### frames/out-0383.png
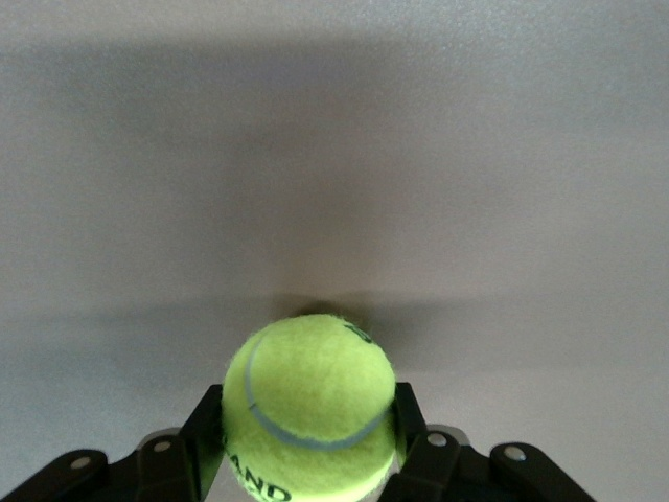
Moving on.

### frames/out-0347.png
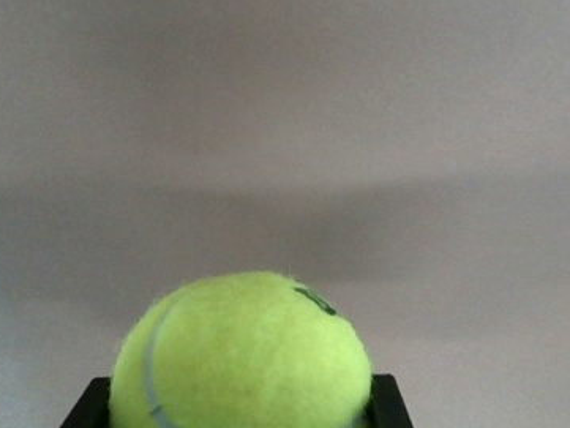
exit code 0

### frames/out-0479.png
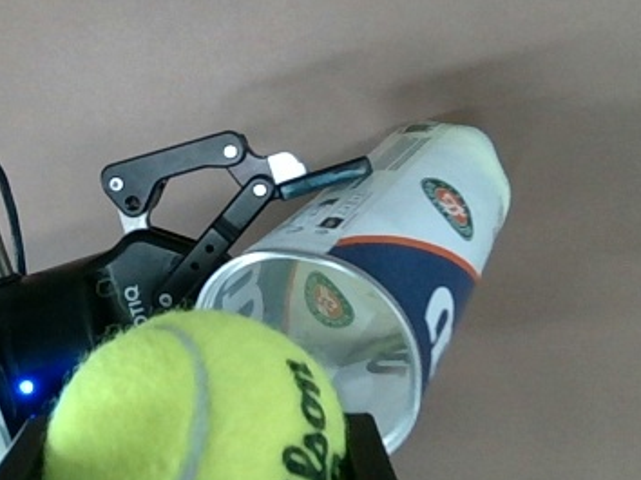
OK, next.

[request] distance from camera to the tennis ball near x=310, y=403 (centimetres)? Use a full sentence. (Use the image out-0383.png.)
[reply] From where the picture was taken, the tennis ball near x=310, y=403 is about 12.5 cm away.
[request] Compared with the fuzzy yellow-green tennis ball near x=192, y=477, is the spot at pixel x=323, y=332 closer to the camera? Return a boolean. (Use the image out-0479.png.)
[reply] False
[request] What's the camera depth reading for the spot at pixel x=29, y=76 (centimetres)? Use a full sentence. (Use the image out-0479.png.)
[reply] The spot at pixel x=29, y=76 lies at roughly 48.5 cm from the camera.
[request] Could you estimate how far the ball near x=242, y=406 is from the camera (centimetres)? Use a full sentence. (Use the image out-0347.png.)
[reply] The distance between the camera and the ball near x=242, y=406 comes out to 12.6 cm.
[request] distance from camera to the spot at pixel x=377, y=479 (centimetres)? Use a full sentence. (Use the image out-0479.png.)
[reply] The spot at pixel x=377, y=479 is at a depth of 13.1 cm.
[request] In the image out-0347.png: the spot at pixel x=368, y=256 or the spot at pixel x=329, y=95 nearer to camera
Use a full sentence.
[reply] Between the spot at pixel x=368, y=256 and the spot at pixel x=329, y=95, the one more in the foreground is the spot at pixel x=329, y=95.
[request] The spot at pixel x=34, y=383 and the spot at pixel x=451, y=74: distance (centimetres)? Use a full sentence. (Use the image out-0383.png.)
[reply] As the crow flies, the spot at pixel x=34, y=383 to the spot at pixel x=451, y=74 is 22.4 cm.
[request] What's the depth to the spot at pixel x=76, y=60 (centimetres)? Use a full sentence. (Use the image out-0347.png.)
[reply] Relative to the camera, the spot at pixel x=76, y=60 sits at a depth of 17.5 cm.
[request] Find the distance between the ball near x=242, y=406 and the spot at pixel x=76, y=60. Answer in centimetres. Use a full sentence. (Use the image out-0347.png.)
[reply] The estimated distance from the spot at pixel x=76, y=60 to the ball near x=242, y=406 is 11.0 cm.
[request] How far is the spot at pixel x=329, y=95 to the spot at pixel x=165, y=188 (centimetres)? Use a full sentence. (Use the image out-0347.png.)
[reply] The spot at pixel x=329, y=95 and the spot at pixel x=165, y=188 sit about 6.1 cm from each other.
